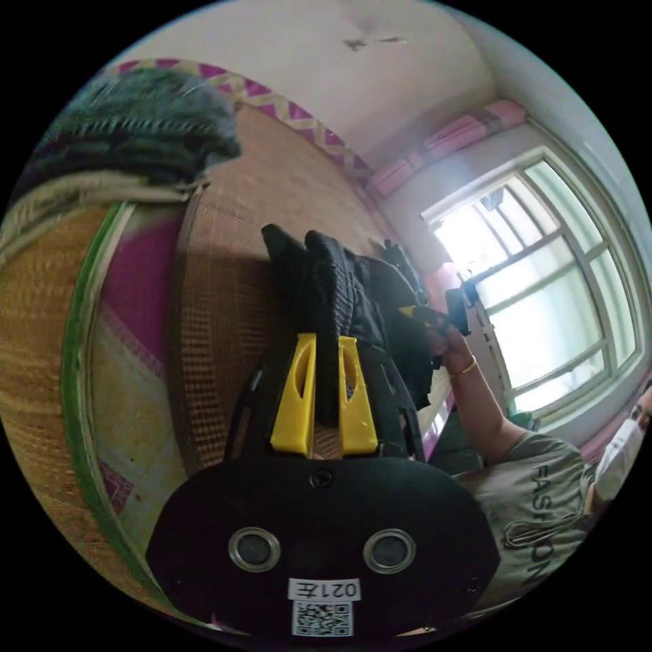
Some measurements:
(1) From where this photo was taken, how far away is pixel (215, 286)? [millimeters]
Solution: about 179 mm
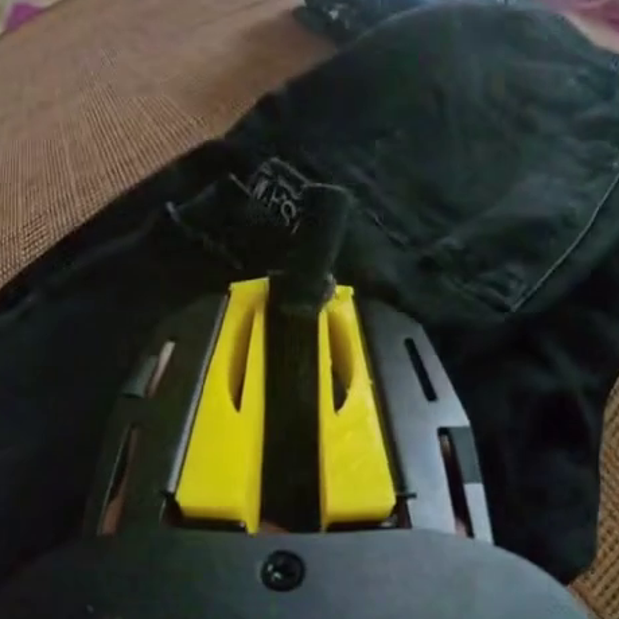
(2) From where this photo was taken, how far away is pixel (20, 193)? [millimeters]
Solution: about 315 mm
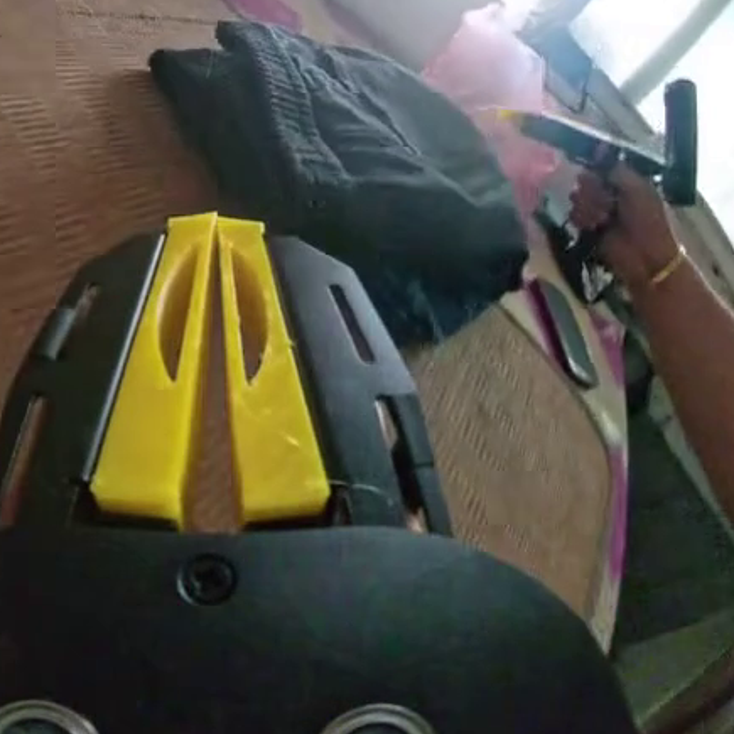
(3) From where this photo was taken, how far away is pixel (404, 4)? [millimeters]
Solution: about 1066 mm
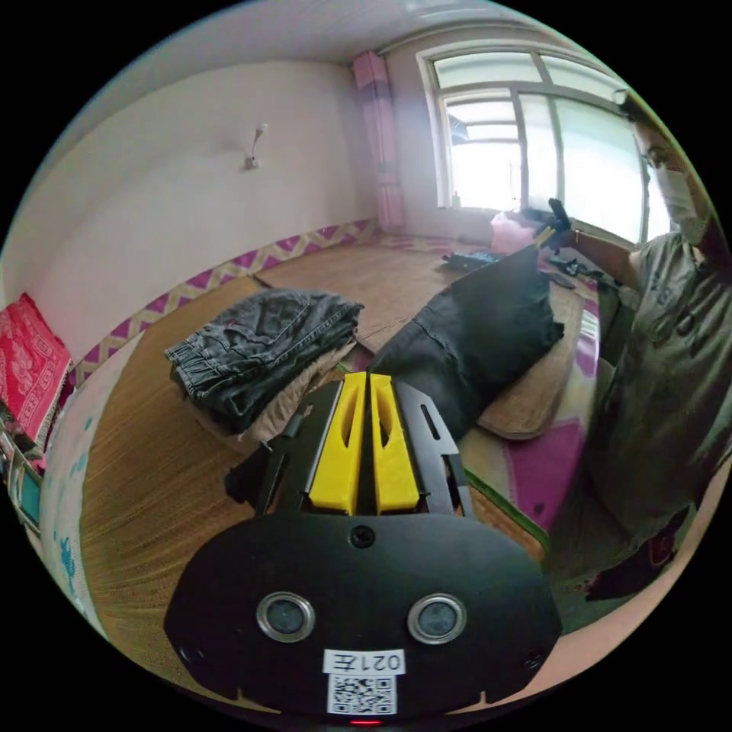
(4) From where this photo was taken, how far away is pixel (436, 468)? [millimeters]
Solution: about 70 mm
